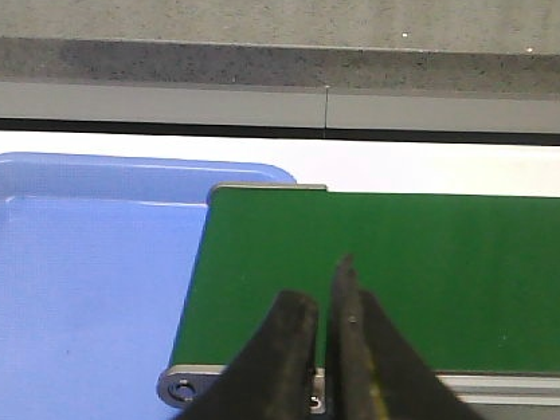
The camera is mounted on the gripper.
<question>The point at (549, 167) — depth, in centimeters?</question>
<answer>Estimated at 57.7 cm.</answer>
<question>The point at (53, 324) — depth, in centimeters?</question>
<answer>Estimated at 43.9 cm.</answer>
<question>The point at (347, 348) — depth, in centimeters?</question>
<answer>Estimated at 9.2 cm.</answer>
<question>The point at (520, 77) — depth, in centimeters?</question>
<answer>Estimated at 56.5 cm.</answer>
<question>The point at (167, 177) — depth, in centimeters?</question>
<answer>Estimated at 53.3 cm.</answer>
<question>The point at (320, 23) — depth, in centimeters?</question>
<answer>Estimated at 61.2 cm.</answer>
